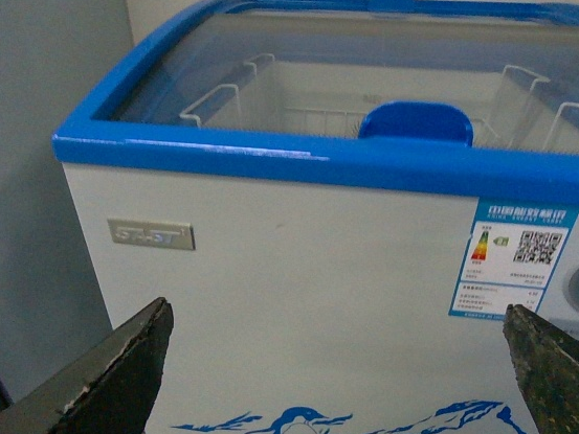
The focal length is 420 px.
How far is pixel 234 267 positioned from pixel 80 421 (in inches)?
11.11

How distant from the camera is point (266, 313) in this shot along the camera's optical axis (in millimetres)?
365

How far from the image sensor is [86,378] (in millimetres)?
70

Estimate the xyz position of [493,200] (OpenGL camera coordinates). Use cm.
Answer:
(13.9, 1.1, -27.9)

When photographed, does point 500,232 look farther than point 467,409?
No

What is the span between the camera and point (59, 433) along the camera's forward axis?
6.1 centimetres

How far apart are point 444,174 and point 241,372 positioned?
0.917ft

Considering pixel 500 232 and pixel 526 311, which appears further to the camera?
pixel 500 232

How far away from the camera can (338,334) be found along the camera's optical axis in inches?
14.29

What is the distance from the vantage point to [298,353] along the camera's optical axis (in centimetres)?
38.5

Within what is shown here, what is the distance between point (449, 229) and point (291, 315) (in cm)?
15.1

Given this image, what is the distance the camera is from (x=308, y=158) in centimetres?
28.0

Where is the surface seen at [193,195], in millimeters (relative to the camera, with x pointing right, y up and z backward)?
(-73, 17, -321)

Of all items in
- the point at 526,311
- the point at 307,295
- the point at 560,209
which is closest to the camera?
the point at 526,311

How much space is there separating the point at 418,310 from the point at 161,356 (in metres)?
0.281

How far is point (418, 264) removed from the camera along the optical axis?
31.4 centimetres

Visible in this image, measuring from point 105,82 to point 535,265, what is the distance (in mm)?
379

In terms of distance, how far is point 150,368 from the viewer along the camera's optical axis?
88 millimetres

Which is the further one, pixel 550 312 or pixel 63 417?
pixel 550 312

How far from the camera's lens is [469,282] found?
12.39 inches

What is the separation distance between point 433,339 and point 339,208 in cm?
14.8

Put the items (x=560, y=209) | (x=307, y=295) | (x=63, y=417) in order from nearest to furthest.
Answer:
(x=63, y=417) < (x=560, y=209) < (x=307, y=295)

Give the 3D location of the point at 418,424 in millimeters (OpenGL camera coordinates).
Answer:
(131, -211, -413)
